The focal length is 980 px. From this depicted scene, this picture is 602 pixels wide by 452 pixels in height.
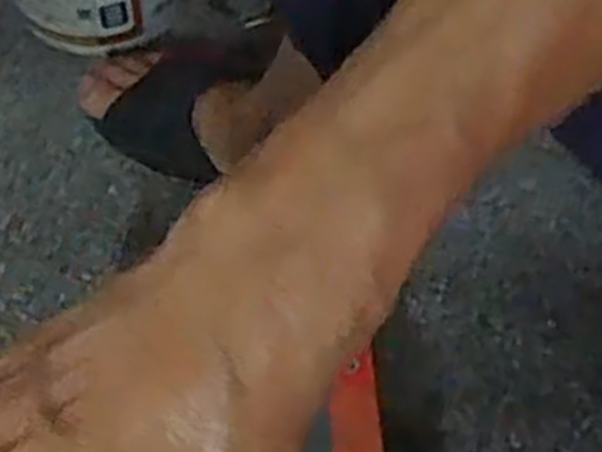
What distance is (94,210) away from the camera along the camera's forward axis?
69.9 cm

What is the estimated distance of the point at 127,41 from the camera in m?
0.734

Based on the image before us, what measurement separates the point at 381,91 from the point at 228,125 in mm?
382

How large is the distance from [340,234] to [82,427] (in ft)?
0.226

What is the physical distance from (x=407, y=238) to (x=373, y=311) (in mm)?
17

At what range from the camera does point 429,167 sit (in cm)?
22.0

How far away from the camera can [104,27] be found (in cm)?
70.1

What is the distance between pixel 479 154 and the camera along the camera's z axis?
221mm

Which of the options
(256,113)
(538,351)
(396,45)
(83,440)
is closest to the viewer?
(83,440)

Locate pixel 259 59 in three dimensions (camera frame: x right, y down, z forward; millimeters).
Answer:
(-32, -131, 765)

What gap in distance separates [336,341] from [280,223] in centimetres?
2.8

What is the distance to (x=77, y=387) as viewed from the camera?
0.216m

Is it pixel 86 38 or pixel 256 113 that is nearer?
pixel 256 113

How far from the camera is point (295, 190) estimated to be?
218mm

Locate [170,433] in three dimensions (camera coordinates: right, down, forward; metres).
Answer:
(-0.028, 0.044, 0.211)

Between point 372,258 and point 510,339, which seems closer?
point 372,258

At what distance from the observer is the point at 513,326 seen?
26.67 inches

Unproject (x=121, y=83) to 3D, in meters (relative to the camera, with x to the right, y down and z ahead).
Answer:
(-0.129, -0.102, 0.691)

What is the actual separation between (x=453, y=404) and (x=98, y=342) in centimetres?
47.6

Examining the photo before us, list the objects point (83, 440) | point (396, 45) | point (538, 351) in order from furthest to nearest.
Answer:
1. point (538, 351)
2. point (396, 45)
3. point (83, 440)

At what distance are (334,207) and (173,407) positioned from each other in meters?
0.055

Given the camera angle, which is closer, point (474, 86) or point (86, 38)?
point (474, 86)

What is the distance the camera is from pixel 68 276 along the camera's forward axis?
677 millimetres
